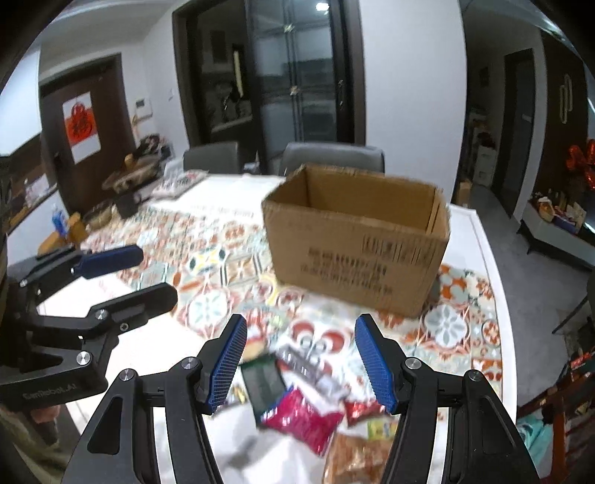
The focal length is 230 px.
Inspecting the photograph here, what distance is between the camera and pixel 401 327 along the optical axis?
0.966ft

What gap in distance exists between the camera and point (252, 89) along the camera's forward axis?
135.9cm

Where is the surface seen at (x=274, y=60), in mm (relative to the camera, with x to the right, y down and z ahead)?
(-183, -1364, 1152)

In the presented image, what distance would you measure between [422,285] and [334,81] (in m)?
1.431

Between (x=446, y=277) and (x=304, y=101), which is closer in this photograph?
(x=446, y=277)

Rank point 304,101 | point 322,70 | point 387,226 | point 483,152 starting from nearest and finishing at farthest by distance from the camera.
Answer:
point 387,226 < point 322,70 < point 304,101 < point 483,152

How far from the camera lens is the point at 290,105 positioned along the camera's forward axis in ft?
4.467

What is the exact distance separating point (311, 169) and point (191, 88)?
79.22 inches

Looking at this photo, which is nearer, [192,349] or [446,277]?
[192,349]

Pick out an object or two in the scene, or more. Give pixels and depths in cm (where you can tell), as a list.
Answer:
- red pouch (362, 407): 20.2 cm
- orange-brown bag (356, 458)
- crinkly magenta bag (301, 416): 19.4 cm

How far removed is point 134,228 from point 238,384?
647 mm

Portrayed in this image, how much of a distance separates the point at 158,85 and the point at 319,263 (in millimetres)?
2457

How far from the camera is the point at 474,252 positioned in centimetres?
39.9

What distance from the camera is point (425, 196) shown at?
312 mm

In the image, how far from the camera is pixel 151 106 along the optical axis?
5.302 feet

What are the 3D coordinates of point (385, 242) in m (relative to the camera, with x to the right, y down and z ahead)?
(0.091, -0.015, 0.237)

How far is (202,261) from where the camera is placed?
0.445 m

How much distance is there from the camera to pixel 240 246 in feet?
1.553
